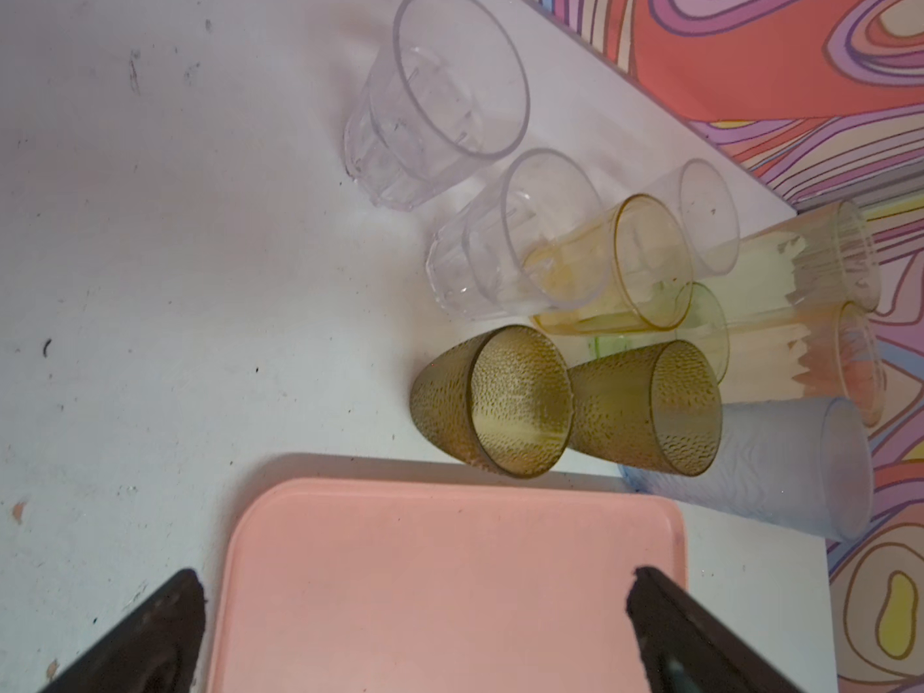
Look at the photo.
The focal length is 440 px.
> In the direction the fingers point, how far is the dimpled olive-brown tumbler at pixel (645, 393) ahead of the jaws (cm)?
15.1 cm
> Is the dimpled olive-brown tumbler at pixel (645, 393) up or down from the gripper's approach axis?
down
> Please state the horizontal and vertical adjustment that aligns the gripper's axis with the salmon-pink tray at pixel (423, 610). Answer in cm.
0.5 cm right and 16.3 cm down
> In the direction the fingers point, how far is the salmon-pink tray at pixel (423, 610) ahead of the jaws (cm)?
10.6 cm
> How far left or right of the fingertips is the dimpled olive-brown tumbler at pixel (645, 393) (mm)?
132 mm right
